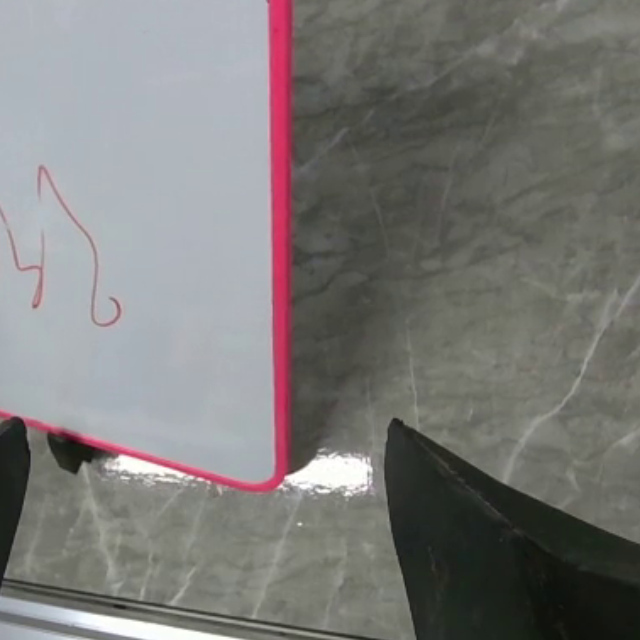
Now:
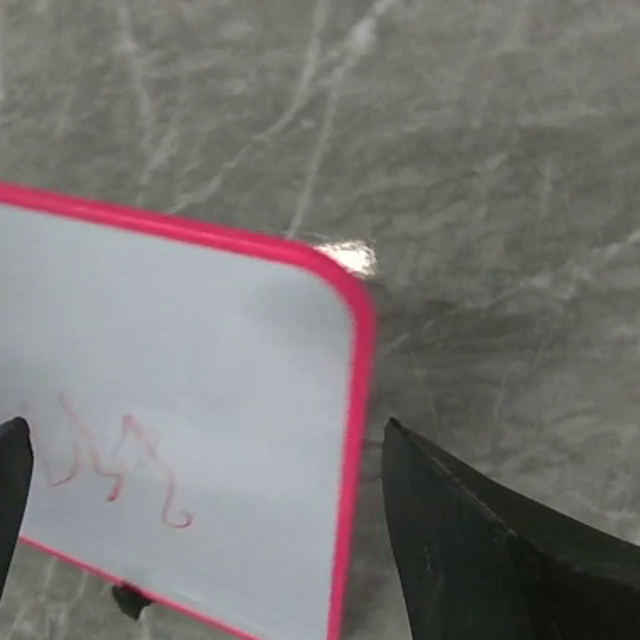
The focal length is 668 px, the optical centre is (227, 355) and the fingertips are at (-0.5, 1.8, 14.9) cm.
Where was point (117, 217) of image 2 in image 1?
out of view
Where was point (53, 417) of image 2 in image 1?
out of view
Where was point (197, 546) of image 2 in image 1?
[130, 350]
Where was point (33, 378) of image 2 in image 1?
out of view
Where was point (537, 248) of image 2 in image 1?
[481, 12]
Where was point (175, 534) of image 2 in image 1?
[105, 336]
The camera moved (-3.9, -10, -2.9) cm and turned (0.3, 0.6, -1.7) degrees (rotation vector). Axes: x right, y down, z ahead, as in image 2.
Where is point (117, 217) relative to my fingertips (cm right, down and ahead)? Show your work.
Match in image 1: out of view, so can't triangulate
Depth: about 21.6 cm
Right of the camera = (x - centre x) * depth / focal length = (117 - 227) * 21.6 / 668 = -3.6 cm
Down from the camera = (y - centre y) * depth / focal length = (217 - 355) * 21.6 / 668 = -4.5 cm
Offset = (right, down, depth) - fingertips = (-3.6, -4.5, 21.6) - (-0.5, 1.8, 14.9) = (-3.1, -6.3, 6.7) cm
Would the fingertips close on that exact spot? no
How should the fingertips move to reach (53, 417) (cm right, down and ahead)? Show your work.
Match in image 1: out of view, so can't triangulate
Depth: about 32.0 cm
Right of the camera = (x - centre x) * depth / focal length = (53 - 227) * 32.0 / 668 = -8.3 cm
Down from the camera = (y - centre y) * depth / focal length = (417 - 355) * 32.0 / 668 = 3.0 cm
Offset = (right, down, depth) - fingertips = (-8.3, 3.0, 32.0) - (-0.5, 1.8, 14.9) = (-7.8, 1.2, 17.1) cm
Would the fingertips close on that exact spot? no
